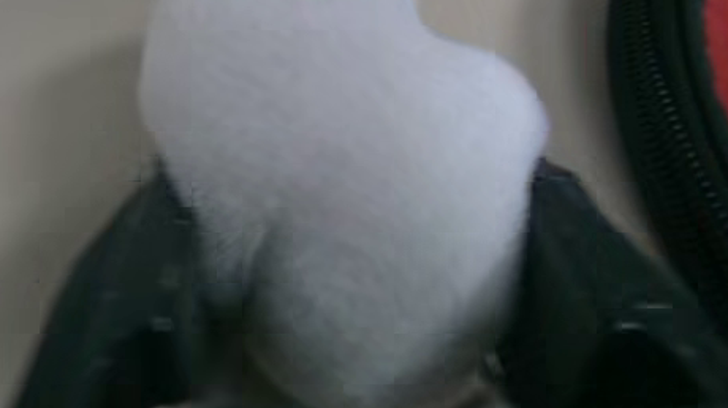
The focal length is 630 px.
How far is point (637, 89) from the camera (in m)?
0.116
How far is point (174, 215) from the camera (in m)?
0.074
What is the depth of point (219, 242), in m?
0.075
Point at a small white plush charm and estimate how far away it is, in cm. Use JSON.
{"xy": [350, 152], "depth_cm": 7.1}
